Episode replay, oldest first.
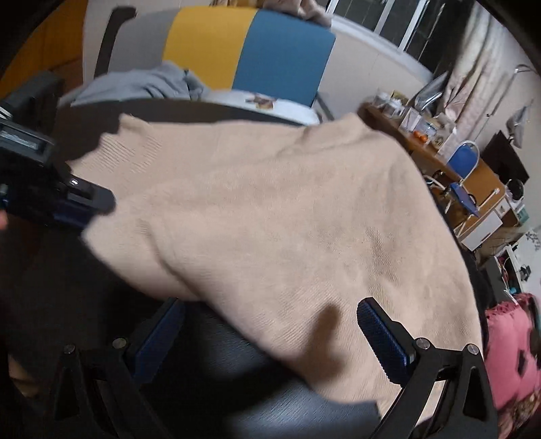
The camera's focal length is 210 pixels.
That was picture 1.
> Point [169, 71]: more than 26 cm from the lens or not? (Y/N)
Y
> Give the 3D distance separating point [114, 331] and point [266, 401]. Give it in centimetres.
roughly 11.9 cm
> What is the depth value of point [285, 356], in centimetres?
About 12.2 cm.
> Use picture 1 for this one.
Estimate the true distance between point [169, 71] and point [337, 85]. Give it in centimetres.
The distance is about 90.9 cm.
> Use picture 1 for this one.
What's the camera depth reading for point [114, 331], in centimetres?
Approximately 10.7 cm.
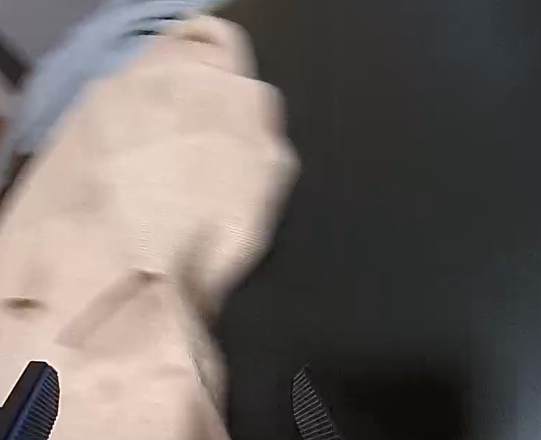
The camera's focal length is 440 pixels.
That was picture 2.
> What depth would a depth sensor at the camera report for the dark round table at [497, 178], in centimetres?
Somewhere near 20.0 cm.
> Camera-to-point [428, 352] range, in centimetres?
Depth: 18.0 cm.
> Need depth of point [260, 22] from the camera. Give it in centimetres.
Close to 40.6 cm.
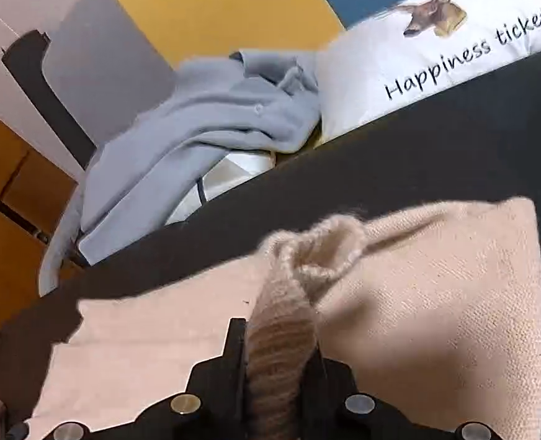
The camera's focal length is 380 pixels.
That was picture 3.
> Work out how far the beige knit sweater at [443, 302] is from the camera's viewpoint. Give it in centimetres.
It's roughly 17.5 cm from the lens.
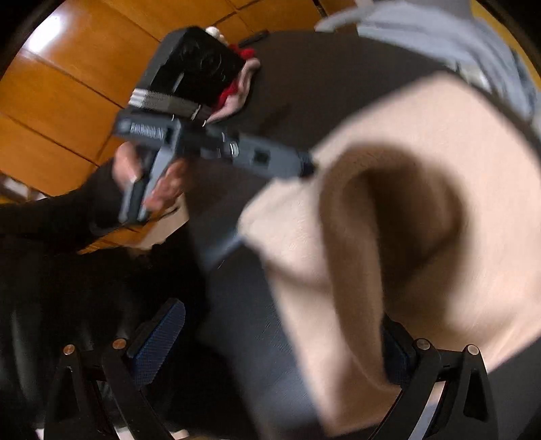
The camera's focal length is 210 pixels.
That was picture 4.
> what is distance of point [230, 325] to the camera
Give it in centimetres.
Close to 21.6 cm.
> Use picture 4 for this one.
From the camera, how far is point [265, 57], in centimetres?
Estimated at 35.9 cm.
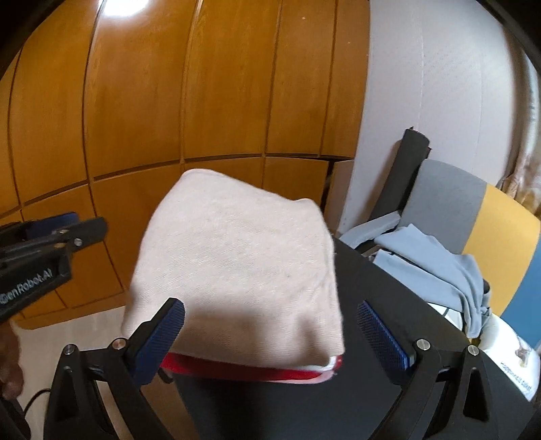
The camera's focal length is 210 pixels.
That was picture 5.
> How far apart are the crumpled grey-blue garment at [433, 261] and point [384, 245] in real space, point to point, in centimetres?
About 21.7 cm apart.
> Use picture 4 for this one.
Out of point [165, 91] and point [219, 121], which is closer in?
It looks like point [165, 91] is nearer.
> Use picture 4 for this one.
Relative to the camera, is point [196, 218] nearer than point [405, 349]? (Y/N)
N
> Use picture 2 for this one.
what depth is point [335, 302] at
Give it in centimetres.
It's roughly 22.0 cm from the lens.
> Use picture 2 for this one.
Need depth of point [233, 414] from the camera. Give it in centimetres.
Close to 21.8 cm.
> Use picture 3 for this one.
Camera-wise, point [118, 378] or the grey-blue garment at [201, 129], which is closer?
It looks like point [118, 378] is nearer.
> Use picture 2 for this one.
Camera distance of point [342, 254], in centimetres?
I'd say 23.2 cm.
